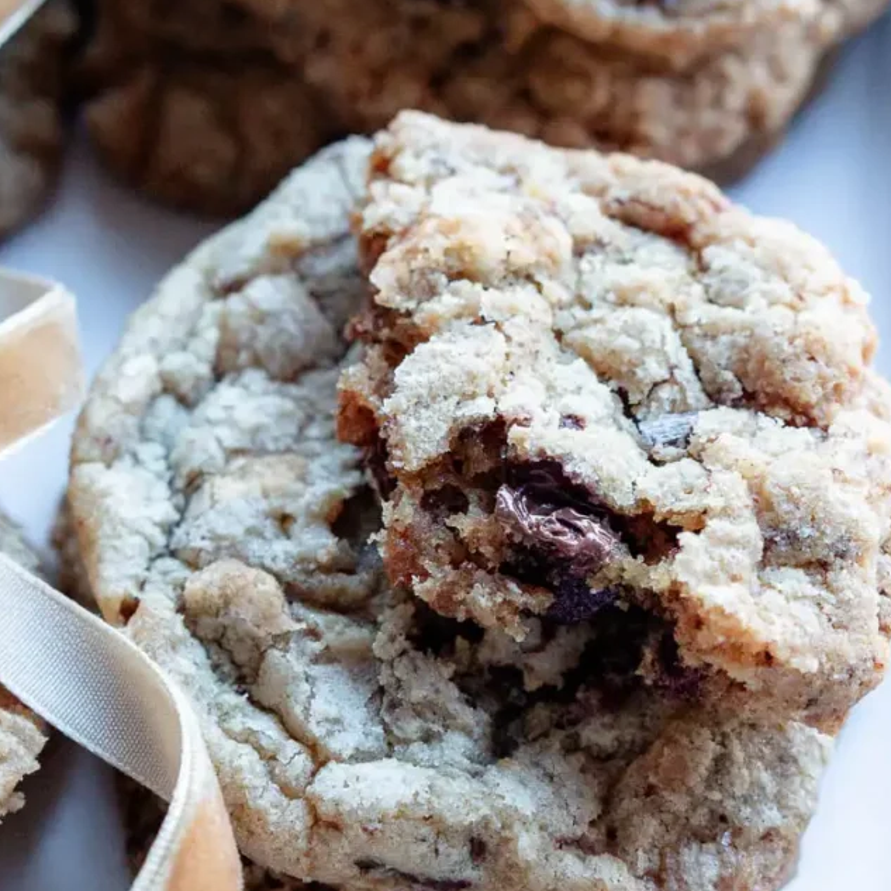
What would you say the width of the chocolate chip cookie at (465, 696) is? Measure in cm. A rough figure will do.
Answer:
9 cm
How far is the chocolate chunk at (558, 527) from where the picture was taken? Measure in cm. A rough figure will do.
Answer:
23 cm
What's the depth of the chocolate chip cookie at (465, 696) in this frame? Measure in cm. A rough figure will do.
Answer:
25 cm
